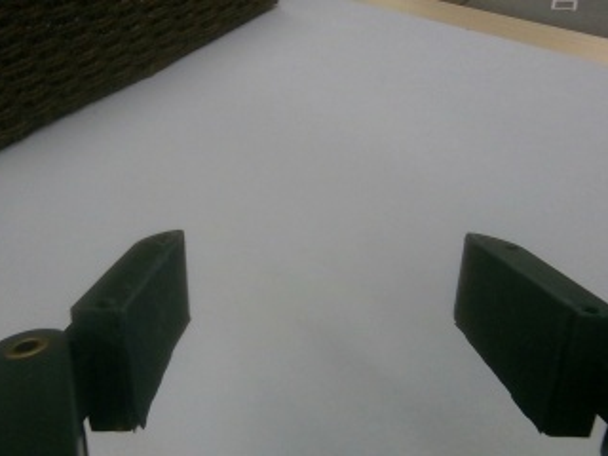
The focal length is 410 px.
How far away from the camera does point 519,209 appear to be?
0.251 m

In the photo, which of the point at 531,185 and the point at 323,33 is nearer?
the point at 531,185

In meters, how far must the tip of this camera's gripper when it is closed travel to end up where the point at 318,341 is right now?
0.103

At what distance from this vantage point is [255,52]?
405 millimetres

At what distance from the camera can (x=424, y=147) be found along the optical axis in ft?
0.964

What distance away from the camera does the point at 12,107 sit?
313 mm

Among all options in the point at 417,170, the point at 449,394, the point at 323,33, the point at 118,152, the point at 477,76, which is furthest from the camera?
the point at 323,33

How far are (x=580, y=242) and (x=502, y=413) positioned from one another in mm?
113

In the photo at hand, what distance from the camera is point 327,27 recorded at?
430 millimetres

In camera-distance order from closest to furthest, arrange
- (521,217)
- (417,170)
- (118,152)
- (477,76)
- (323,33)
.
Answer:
(521,217) < (417,170) < (118,152) < (477,76) < (323,33)

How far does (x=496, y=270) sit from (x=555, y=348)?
2.0 cm

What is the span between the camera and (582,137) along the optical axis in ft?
0.954

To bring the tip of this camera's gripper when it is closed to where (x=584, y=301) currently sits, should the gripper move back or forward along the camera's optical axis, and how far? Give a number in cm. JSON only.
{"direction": "back", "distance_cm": 3.9}

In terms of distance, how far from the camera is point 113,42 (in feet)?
1.141

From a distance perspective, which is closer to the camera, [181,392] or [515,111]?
[181,392]

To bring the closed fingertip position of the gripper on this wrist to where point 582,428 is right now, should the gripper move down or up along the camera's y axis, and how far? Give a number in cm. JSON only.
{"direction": "down", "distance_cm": 2.9}

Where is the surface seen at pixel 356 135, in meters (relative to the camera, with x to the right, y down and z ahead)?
(0.038, -0.068, 0.307)

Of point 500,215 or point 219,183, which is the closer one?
point 500,215

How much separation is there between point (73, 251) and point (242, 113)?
16.7 cm

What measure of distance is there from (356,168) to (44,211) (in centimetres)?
21.6

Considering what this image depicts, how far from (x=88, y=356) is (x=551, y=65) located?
407mm

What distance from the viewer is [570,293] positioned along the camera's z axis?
0.247ft

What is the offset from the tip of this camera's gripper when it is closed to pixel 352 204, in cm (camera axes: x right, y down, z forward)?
(2.7, -2.2, 14.9)

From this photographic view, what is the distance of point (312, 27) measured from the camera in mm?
432

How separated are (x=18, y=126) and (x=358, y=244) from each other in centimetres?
29.0

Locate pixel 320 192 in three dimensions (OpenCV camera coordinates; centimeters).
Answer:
(1.0, -2.3, 27.1)

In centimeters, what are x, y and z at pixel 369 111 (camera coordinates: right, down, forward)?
(5.1, -9.2, 32.7)
